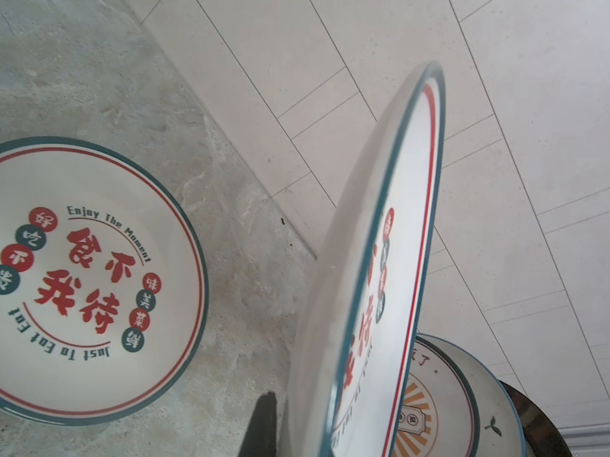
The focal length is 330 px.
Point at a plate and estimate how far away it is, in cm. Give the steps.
Pixel: (60, 288)
Edges: (60, 137), (60, 424)
Span in the image = 424 - 137 = 287 px
Physical span ≈ 18.7 cm
Distance = focal length × physical span / span in the image = 330 × 18.7 / 287 = 21.5 cm
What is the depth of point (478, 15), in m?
0.391
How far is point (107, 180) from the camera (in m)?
0.285
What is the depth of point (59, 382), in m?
0.205
